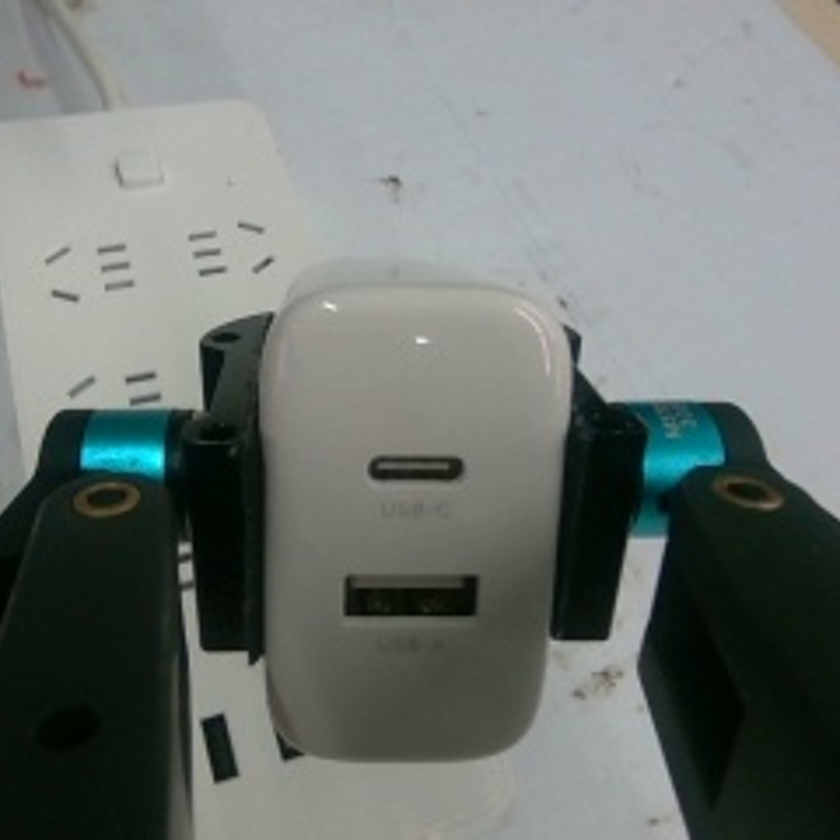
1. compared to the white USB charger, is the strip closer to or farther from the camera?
Farther
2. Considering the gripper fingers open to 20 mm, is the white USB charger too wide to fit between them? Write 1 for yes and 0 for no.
1
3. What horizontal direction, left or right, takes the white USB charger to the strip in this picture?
Left
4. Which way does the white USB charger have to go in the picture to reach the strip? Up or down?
Up
